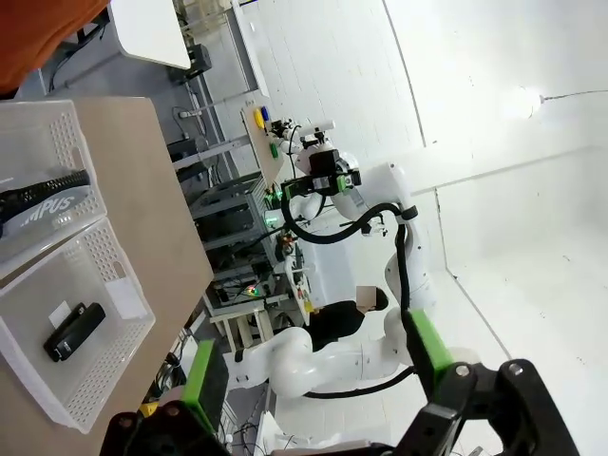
Question: How do the point at (450, 403) and the point at (418, 66) compare, which is closer to the camera?
Answer: Checking the point at (450, 403) against the point at (418, 66), the one with less depth is the point at (450, 403).

Question: I'd like the distance from the camera to the point at (555, 186). Roughly is fine.
Answer: From the lens, the point at (555, 186) is about 3.9 metres away.

Question: Which one's further back, the point at (346, 74) or the point at (36, 205)?
Answer: Ranking the point at (346, 74) and the point at (36, 205) by depth, the farther comes out as the point at (346, 74).

Question: From the camera's point of view, which is nearer: the point at (405, 66) or the point at (470, 237)?
Answer: Between the point at (405, 66) and the point at (470, 237), the one more in the foreground is the point at (405, 66).

